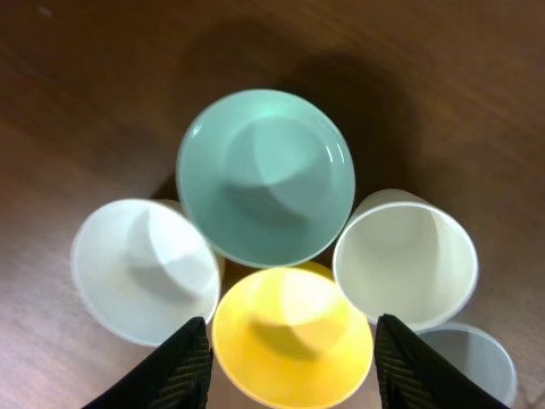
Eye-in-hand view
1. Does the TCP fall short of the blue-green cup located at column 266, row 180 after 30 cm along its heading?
No
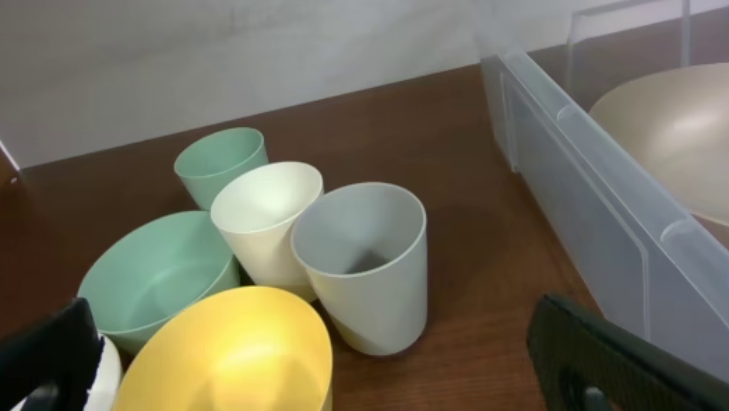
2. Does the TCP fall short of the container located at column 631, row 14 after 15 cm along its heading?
Yes
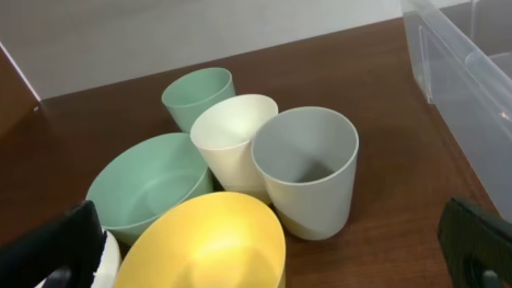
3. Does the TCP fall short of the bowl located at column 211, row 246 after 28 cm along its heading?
No
